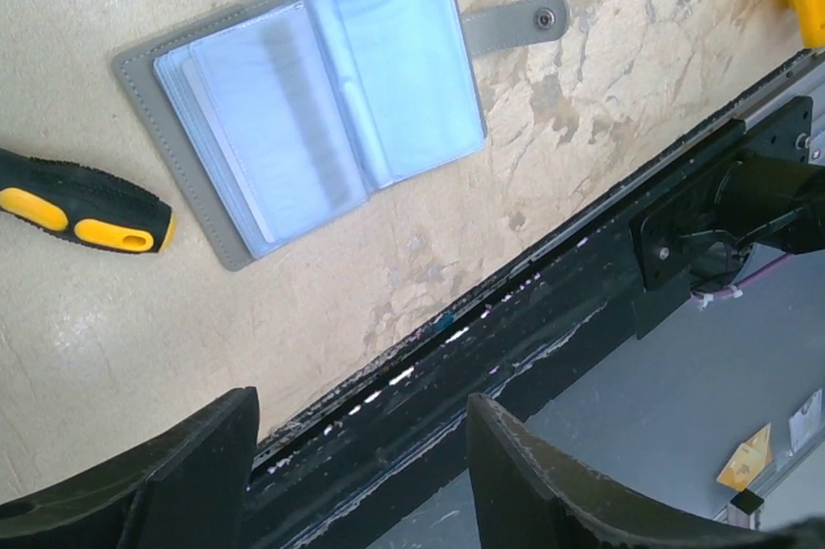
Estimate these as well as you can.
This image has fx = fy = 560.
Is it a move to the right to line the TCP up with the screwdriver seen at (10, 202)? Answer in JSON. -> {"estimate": false}
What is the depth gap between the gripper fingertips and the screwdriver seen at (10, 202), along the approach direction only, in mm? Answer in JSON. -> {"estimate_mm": 81}
